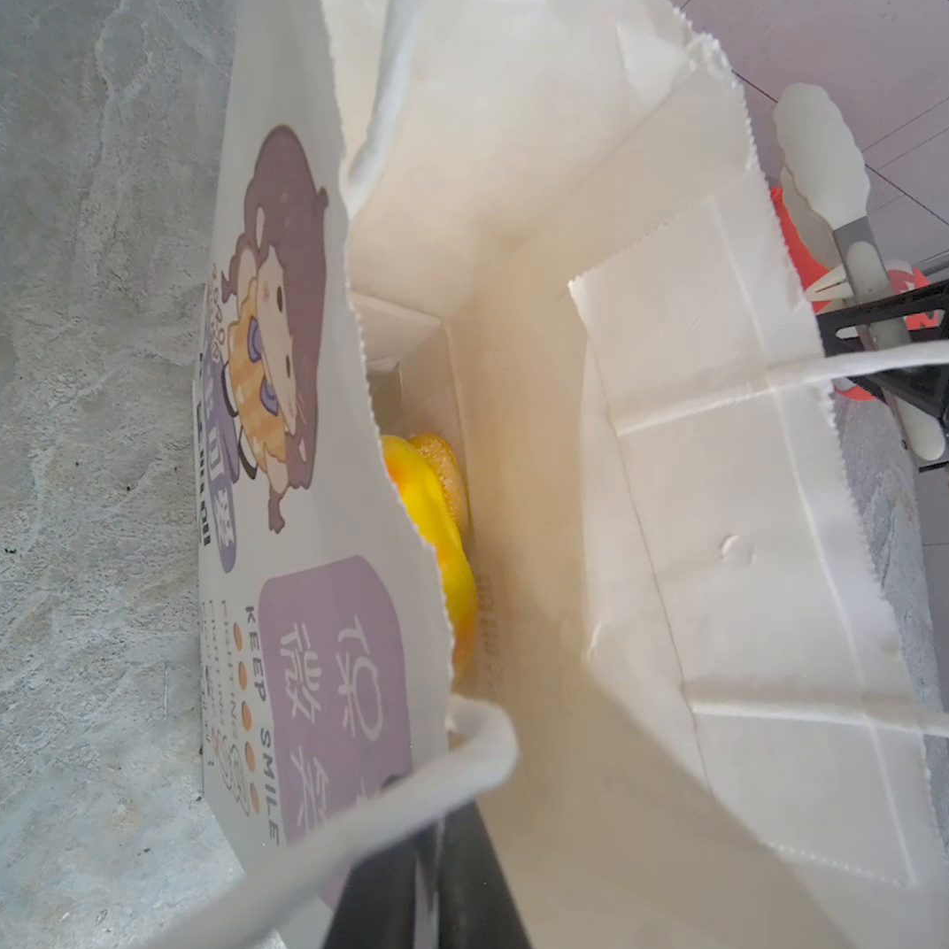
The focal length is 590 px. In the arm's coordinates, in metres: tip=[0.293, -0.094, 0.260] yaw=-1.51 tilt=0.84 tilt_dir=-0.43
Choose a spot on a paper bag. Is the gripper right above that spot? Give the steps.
Paper bag: at (554, 280)
Going straight down, the gripper lands at: (340, 751)
Gap right in the image ≈ 0.095 m
Gap up in the image ≈ 0.143 m
Image right, in the arm's axes = (cos(yaw), sin(yaw)) = (cos(-1.51), sin(-1.51)) = (0.061, -0.998)
Image up, in the arm's axes = (-sin(yaw), cos(yaw)) = (0.998, 0.061)
Move = gap right * image right + gap up * image up = 0.095 * (0.061, -0.998) + 0.143 * (0.998, 0.061) = (0.149, -0.086) m
Goal = tip + move = (0.293, -0.094) + (0.149, -0.086) = (0.442, -0.180) m
Distance to move = sqrt(0.149^2 + (-0.086)^2) = 0.172 m
Lined up (within 0.02 m)? 0.172 >= 0.02, so no
